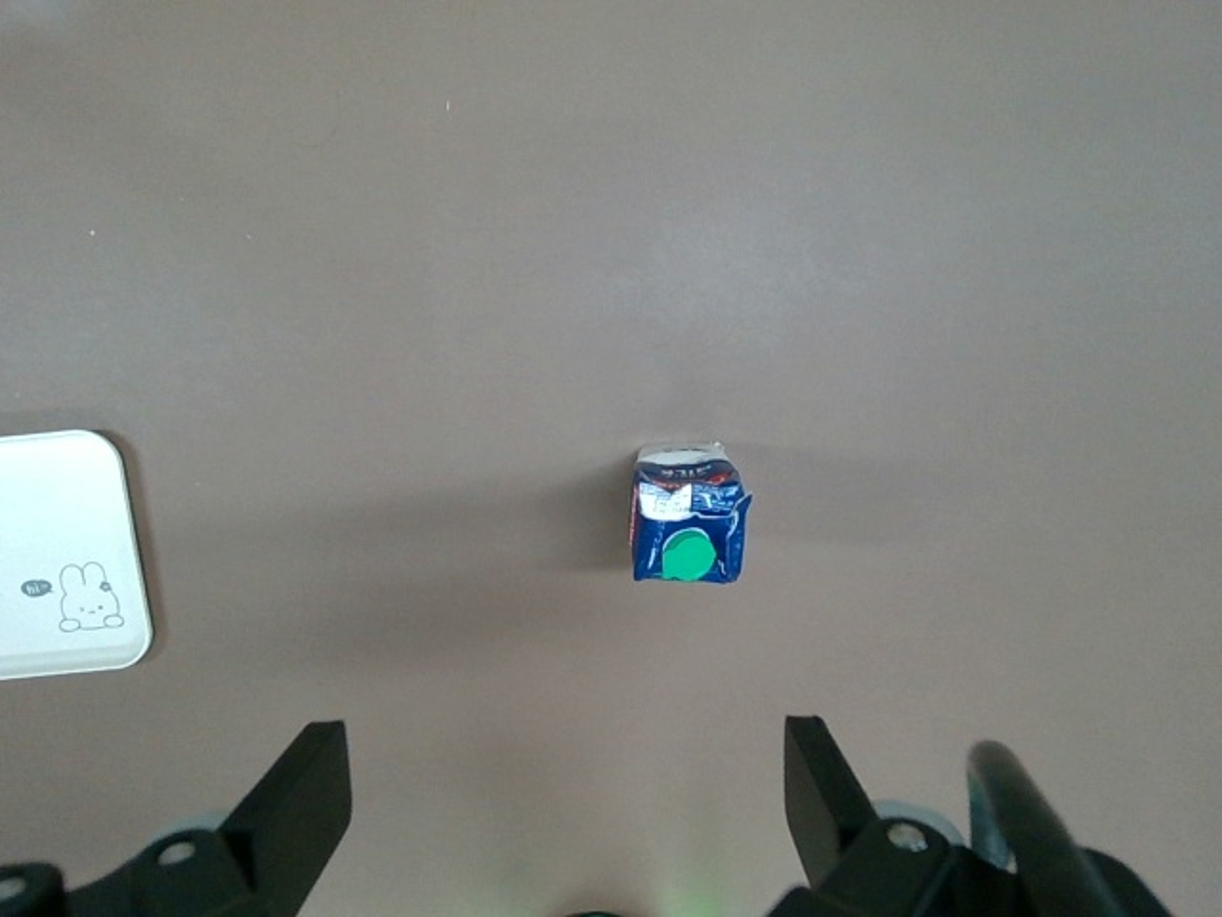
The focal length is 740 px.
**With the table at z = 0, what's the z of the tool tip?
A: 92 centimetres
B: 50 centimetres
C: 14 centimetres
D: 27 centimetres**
B

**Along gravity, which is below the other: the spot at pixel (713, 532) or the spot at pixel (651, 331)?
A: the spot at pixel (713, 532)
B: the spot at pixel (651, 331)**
B

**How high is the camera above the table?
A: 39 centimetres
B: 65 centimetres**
B

